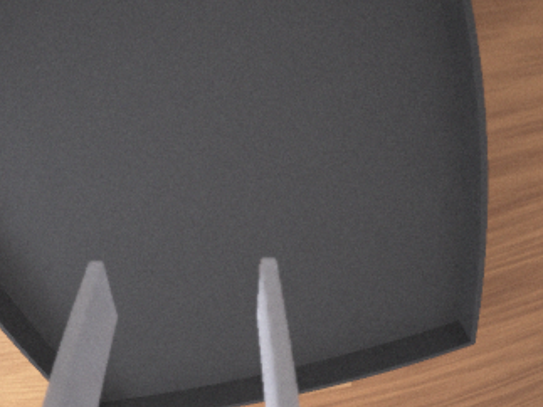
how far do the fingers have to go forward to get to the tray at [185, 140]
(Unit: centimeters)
8.0 centimeters
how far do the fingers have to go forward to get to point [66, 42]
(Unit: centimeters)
8.3 centimeters
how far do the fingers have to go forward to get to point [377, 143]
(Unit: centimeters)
7.9 centimeters
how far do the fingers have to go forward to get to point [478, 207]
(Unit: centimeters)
6.1 centimeters
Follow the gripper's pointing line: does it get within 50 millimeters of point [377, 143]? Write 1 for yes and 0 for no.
0
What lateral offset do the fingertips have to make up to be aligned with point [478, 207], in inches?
4.9 inches right
